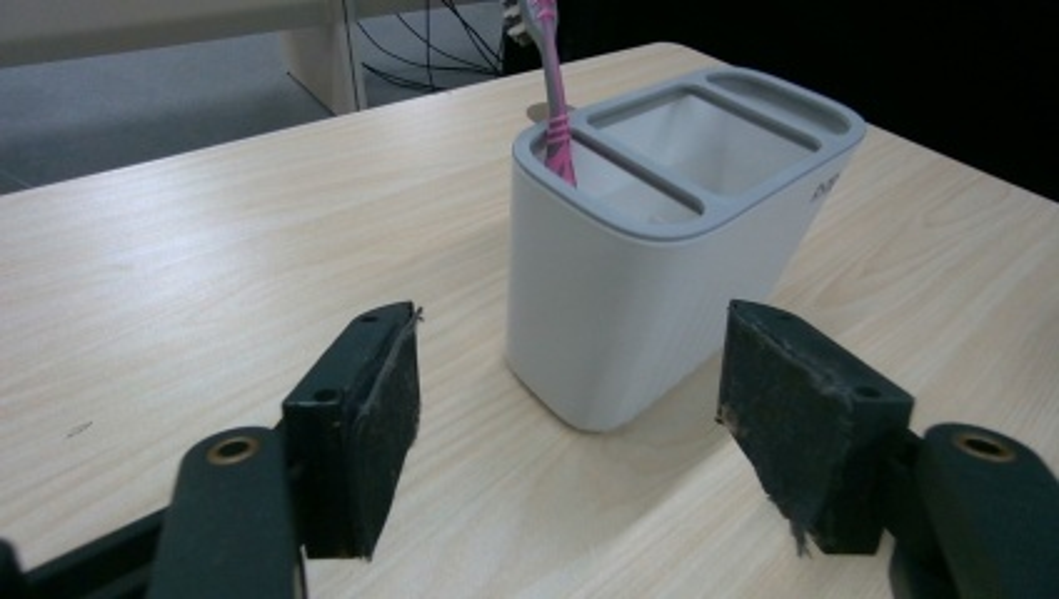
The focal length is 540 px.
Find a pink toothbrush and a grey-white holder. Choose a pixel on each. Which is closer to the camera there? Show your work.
Pink toothbrush: pixel (558, 106), depth ≈ 18.7 cm
Grey-white holder: pixel (663, 263), depth ≈ 16.3 cm
Depths: 16.3 < 18.7
Closer to the camera: grey-white holder
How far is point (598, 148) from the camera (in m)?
0.200
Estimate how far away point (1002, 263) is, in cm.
36.9
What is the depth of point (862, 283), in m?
0.337
